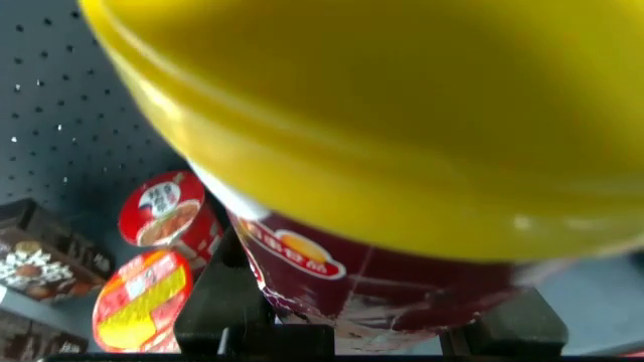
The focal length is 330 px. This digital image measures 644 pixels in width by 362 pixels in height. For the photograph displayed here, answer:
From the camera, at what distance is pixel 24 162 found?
37.6 cm

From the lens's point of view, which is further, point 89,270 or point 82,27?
point 89,270

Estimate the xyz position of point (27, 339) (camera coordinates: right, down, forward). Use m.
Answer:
(-0.280, 0.146, 0.315)

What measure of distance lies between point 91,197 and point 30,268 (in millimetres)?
108

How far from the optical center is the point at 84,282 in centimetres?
40.6

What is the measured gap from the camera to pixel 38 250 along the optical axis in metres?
0.35

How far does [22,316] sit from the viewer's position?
0.32 meters

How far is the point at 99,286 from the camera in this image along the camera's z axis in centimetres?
42.0

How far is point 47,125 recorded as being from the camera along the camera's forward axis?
13.66 inches

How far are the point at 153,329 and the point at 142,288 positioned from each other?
4.3 centimetres

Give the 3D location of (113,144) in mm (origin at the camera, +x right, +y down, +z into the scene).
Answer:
(-241, -50, 382)

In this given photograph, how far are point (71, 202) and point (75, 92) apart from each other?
7.15 inches

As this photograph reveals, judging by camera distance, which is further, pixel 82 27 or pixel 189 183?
pixel 189 183

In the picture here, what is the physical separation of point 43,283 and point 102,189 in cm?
12.5

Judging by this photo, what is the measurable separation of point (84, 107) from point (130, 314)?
0.710 ft

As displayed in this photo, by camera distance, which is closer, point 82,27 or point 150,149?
point 82,27

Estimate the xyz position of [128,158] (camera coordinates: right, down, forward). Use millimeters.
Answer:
(-235, -35, 402)

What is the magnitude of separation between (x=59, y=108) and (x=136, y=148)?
8.2 centimetres

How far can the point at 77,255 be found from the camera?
385 mm

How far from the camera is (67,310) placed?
412 mm

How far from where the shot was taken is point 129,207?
368mm
